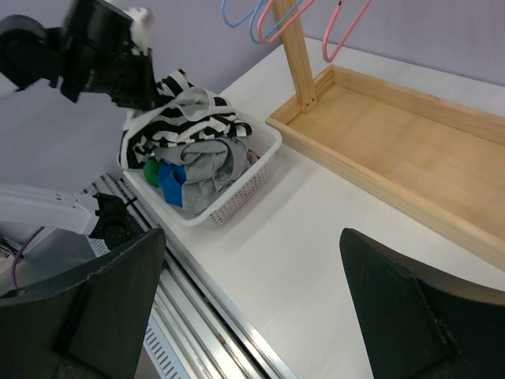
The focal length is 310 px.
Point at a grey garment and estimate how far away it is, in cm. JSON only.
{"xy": [216, 162], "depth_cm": 56.9}
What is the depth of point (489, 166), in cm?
54.6
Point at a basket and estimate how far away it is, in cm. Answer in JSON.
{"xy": [265, 140], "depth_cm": 62.5}
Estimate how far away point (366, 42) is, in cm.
83.3
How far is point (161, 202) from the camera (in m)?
0.60
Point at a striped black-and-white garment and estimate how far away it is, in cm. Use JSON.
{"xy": [195, 114], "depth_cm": 59.8}
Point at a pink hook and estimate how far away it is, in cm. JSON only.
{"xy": [289, 21], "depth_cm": 56.4}
